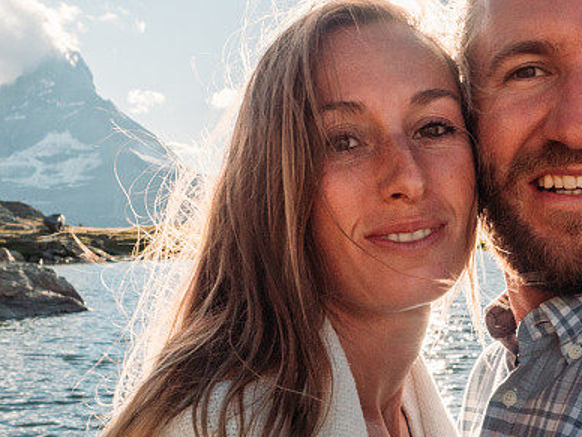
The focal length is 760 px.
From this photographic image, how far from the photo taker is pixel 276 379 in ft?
8.40

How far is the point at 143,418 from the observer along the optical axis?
236cm

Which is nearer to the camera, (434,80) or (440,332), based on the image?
(434,80)

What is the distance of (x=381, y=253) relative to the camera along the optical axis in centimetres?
311

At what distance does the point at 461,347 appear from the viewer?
84.5 ft

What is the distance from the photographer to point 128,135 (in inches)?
188

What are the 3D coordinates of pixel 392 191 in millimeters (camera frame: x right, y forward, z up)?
(412, 3040, 110)

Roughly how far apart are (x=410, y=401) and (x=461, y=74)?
64.0 inches

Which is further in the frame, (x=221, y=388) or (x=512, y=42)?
(x=512, y=42)

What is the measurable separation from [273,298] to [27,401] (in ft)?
63.3

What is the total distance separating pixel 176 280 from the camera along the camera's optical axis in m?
3.97

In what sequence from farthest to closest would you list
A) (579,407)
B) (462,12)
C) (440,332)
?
(440,332)
(462,12)
(579,407)

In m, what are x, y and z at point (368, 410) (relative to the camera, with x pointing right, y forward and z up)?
(0.36, 3.47, -0.88)

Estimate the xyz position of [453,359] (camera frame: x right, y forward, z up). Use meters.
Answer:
(5.14, 23.48, -4.45)

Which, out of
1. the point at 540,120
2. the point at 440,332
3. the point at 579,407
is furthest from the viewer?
the point at 440,332

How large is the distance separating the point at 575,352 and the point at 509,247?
0.61m

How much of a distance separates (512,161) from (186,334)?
1453 mm

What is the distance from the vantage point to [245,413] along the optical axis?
2.38 metres

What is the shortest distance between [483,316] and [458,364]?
65.2ft

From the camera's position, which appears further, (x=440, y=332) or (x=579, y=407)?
(x=440, y=332)

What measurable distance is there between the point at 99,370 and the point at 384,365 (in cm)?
2239

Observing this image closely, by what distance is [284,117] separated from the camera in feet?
10.3

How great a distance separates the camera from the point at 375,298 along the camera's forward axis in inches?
126
